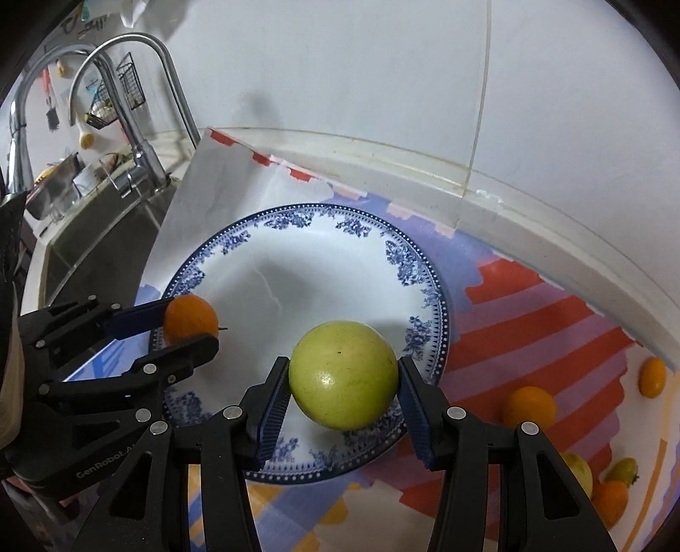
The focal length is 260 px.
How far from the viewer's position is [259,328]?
0.572ft

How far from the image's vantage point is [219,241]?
21.5 centimetres

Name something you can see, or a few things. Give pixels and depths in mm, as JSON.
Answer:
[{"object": "green apple", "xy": [344, 373], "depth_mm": 93}, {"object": "colourful patterned mat", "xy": [531, 305], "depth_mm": 162}]

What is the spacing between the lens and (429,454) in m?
0.06

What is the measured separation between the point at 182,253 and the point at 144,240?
15.8cm

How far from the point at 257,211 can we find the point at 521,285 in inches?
9.65

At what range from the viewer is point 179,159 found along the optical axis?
0.41 meters

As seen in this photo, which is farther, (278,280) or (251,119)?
(251,119)

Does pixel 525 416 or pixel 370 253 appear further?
pixel 370 253

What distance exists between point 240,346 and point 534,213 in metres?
0.24

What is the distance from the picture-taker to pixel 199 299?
15.3cm

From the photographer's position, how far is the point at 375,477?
0.12m

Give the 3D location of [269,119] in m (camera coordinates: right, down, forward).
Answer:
(-0.085, -0.198, 0.244)

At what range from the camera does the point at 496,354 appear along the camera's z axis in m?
0.15

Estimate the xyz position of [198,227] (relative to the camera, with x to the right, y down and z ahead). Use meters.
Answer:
(-0.145, -0.065, 0.227)

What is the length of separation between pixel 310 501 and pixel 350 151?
0.890 feet

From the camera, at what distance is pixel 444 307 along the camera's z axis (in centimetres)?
15.9

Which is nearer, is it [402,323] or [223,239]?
[402,323]
